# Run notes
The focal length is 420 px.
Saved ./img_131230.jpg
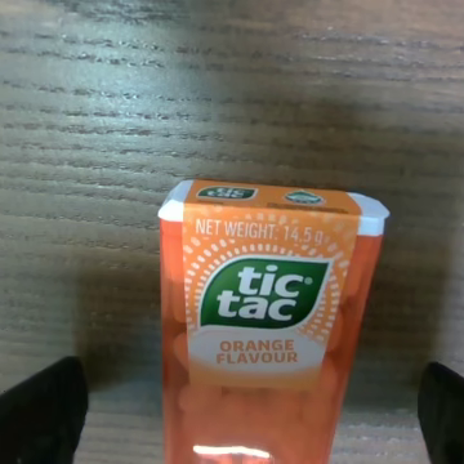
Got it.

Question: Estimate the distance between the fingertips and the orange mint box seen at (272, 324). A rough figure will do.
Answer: 3 centimetres.

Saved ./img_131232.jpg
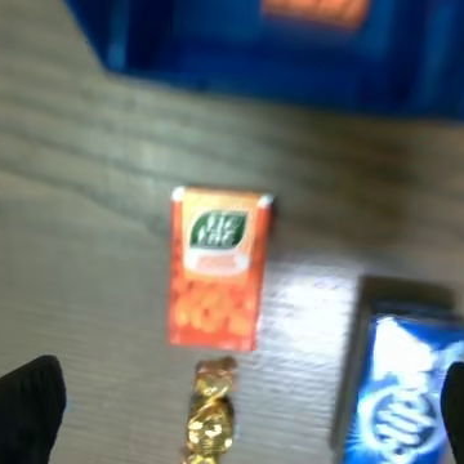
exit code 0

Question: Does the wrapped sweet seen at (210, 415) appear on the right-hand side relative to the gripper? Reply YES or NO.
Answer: NO.

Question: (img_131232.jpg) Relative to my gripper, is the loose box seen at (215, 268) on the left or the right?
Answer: Left.

